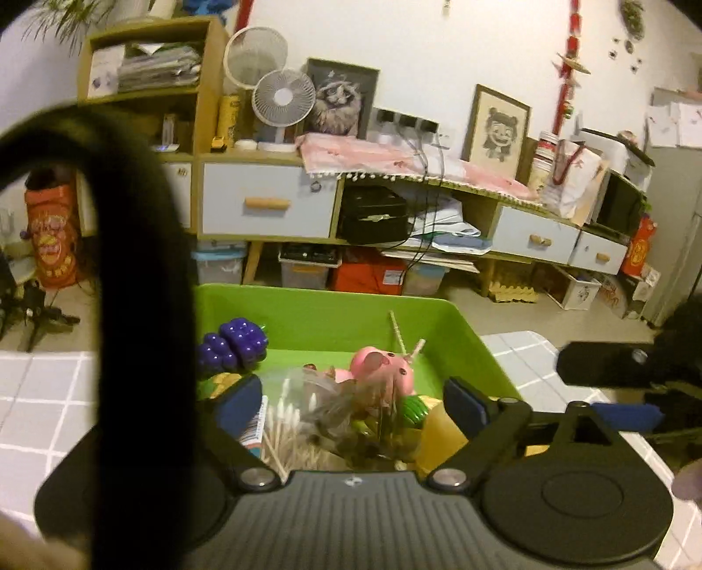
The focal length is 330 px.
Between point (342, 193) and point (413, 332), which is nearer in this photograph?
point (413, 332)

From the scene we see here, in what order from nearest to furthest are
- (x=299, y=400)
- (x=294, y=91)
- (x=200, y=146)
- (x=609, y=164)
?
(x=299, y=400) → (x=200, y=146) → (x=294, y=91) → (x=609, y=164)

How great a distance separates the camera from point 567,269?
126.4 cm

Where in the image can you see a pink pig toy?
[386, 368]

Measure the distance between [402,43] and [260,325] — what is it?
1.115m

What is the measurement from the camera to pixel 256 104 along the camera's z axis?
0.804 meters

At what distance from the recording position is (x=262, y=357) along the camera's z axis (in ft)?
0.870

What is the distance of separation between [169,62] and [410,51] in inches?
31.20

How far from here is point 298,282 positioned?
1015 millimetres

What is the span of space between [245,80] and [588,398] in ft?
3.748

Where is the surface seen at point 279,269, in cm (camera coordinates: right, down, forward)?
(-23.0, -10.9, 101.5)

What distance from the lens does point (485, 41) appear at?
88.3cm

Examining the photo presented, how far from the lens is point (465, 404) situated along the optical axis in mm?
117

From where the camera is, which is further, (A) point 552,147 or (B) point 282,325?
(A) point 552,147

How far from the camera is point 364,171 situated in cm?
82.5

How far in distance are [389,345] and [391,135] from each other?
95.2 cm

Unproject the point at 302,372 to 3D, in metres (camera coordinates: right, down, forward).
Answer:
(-0.030, 0.041, 0.192)

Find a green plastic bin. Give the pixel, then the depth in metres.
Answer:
(333, 319), 0.305 metres

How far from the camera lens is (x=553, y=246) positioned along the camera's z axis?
1.107m

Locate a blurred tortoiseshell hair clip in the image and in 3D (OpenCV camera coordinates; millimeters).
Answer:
(346, 416), at (-4, 68, 190)
